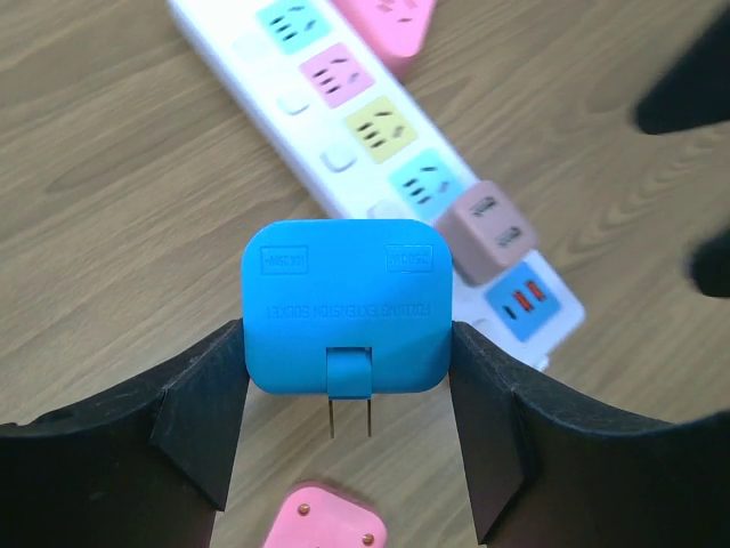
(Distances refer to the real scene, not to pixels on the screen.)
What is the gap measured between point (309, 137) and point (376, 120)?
4.0 cm

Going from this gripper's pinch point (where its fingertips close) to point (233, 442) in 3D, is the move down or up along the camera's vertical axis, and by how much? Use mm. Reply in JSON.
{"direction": "down", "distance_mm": 29}

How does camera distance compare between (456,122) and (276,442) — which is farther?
(456,122)

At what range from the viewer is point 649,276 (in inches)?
11.51

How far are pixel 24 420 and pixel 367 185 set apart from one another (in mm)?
214

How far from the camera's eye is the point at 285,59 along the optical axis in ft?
0.833

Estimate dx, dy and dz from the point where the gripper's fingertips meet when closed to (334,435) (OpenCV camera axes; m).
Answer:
(-0.012, 0.069, 0.095)

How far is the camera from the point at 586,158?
0.305 m

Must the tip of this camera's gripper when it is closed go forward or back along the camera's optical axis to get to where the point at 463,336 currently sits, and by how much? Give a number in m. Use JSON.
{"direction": "back", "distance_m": 0.024}

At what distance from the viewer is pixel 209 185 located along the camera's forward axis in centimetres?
26.3

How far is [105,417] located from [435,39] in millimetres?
316

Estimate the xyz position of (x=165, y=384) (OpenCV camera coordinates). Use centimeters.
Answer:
(-4.1, 2.1, 9.1)

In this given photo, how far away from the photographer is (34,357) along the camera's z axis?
0.231m

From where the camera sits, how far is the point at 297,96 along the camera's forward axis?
0.249 metres

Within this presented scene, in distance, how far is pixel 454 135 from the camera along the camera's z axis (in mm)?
294

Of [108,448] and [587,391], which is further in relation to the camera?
[587,391]

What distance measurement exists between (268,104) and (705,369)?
1.036 feet

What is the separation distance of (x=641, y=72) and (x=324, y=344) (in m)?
0.339

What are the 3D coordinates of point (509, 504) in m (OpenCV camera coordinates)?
(0.027, 0.042, 0.084)

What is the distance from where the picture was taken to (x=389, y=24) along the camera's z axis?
268 mm

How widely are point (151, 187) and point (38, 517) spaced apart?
234 mm

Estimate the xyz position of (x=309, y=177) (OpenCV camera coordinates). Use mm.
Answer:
(-33, -57, 249)

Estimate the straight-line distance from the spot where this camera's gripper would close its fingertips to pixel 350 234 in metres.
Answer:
0.033

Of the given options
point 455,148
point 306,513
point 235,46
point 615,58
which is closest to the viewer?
point 306,513

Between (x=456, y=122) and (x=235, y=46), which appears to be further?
(x=456, y=122)

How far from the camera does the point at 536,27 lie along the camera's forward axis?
1.062ft

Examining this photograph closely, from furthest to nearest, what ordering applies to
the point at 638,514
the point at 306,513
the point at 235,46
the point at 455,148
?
the point at 455,148 → the point at 235,46 → the point at 306,513 → the point at 638,514
